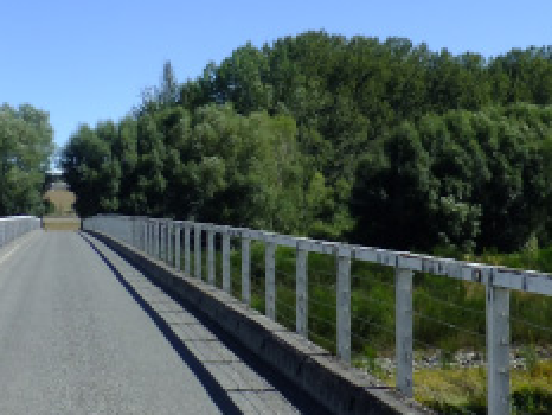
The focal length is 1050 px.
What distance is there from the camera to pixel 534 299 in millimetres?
24029

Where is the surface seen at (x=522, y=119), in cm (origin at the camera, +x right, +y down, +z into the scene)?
(1496, -551, 6902)

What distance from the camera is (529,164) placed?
2491 inches

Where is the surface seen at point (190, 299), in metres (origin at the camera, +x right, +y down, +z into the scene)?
(-1.35, 1.44, 16.30)

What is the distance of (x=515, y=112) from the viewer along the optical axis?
72.4m

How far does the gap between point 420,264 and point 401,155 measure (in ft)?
180

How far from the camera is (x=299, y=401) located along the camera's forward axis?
27.0 feet

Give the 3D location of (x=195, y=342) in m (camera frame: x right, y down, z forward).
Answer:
(-0.91, 1.49, 11.61)

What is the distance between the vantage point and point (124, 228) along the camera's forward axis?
139 ft

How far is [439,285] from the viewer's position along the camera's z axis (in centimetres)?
2708

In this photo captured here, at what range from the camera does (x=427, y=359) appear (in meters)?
23.2

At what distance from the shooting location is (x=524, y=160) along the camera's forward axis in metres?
63.0

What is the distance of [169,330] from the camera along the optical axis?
41.8 ft
